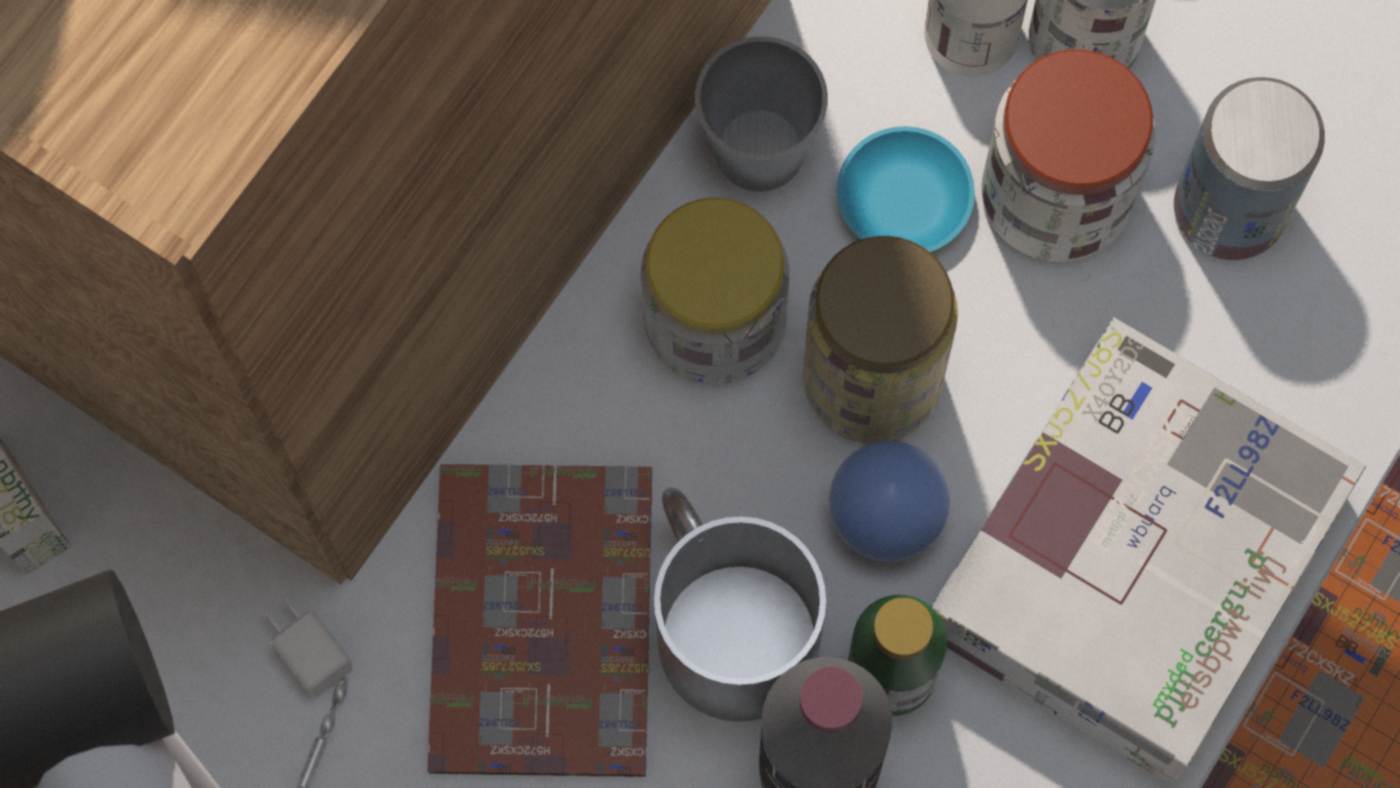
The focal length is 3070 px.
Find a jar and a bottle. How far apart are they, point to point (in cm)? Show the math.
Jar: pixel (878, 339), depth ≈ 160.2 cm
Bottle: pixel (900, 649), depth ≈ 158.1 cm
Offset across the image ≈ 16.0 cm
Depth offset = 160.2 - 158.1 = 2.1 cm
Straight-line distance = sqrt(offset across the image^2 + depth offset^2) = sqrt(16.0^2 + 2.1^2) = 16.1 cm
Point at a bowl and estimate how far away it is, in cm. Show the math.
Position in the image: (906, 187)
Opposite edges: (839, 173), (973, 198)
Size in pixels = sqrt((973 - 839)^2 + (198 - 173)^2) = 136 px
Physical size ≈ 7.8 cm
Depth = focal length * physical size / size in pixels = 3070 * 7.8 / 136 = 176.1 cm
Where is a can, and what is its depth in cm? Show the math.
Position in the image: (1248, 167)
Opposite edges: (1193, 146), (1303, 191)
Size in pixels = sqrt((1303 - 1193)^2 + (191 - 146)^2) = 119 px
Physical size ≈ 6.4 cm
Depth = focal length * physical size / size in pixels = 3070 * 6.4 / 119 = 165.1 cm
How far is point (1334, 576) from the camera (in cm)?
256.3
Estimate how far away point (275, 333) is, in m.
1.340
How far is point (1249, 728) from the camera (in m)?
2.526
